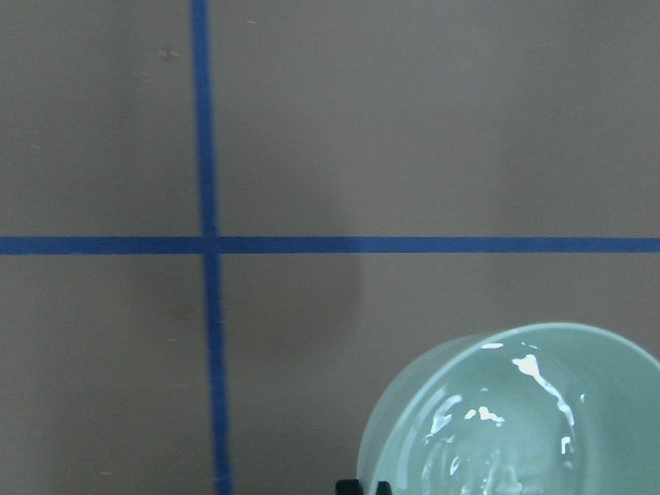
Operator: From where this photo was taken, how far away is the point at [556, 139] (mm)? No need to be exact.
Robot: 317
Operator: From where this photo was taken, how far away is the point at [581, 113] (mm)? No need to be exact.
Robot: 319
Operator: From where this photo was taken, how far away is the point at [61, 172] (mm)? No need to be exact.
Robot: 269
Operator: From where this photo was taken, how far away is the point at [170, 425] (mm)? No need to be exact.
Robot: 283
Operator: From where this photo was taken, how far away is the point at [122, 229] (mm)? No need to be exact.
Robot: 275
